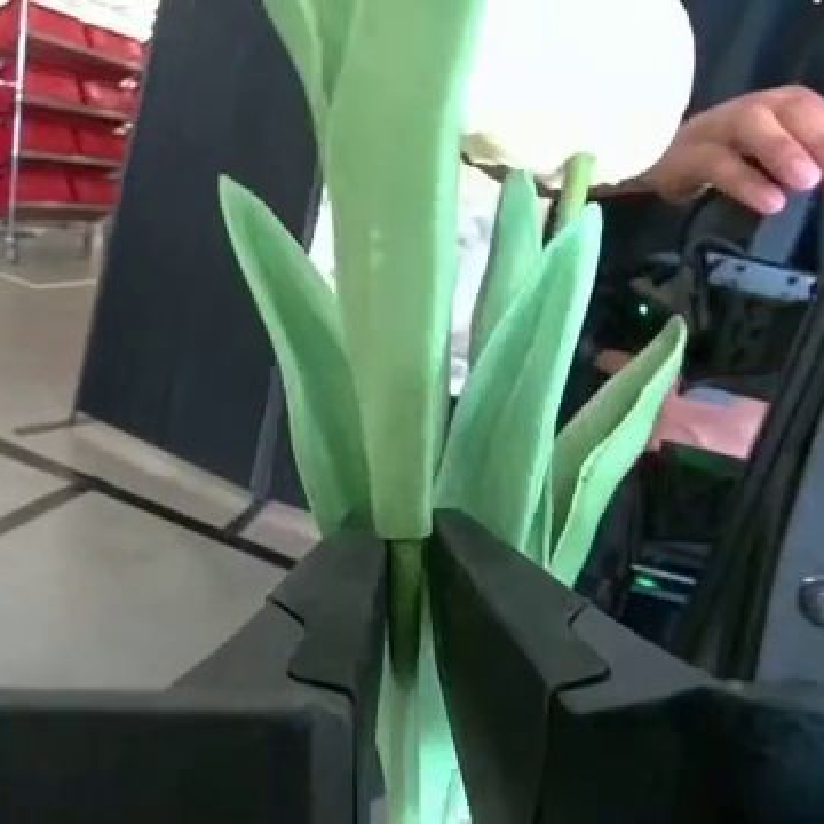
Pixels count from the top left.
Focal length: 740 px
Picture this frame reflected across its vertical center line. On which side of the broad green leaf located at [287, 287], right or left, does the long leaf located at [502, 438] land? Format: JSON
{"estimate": "left"}
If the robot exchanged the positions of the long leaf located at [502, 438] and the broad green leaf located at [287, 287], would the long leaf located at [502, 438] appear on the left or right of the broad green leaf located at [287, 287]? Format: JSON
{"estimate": "left"}
